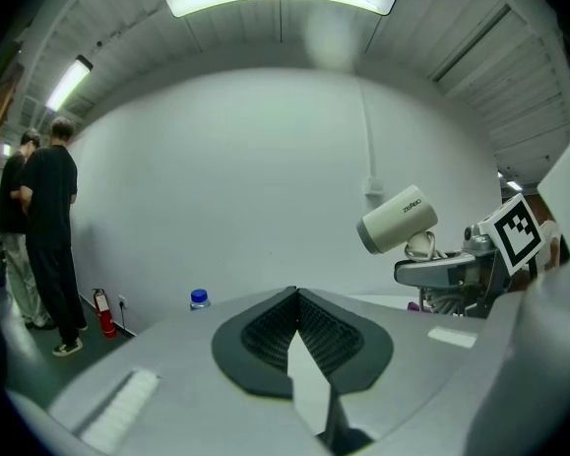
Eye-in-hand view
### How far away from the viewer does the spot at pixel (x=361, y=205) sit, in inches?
The camera is 29.3 in from the spot at pixel (x=361, y=205).

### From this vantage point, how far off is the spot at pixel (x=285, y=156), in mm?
About 746 mm.

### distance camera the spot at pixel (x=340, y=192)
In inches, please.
About 29.3 in.

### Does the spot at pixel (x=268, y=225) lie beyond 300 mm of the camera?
yes

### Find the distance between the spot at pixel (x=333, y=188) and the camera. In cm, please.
I'd estimate 74.5 cm.

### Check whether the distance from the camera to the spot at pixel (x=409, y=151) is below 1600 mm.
yes

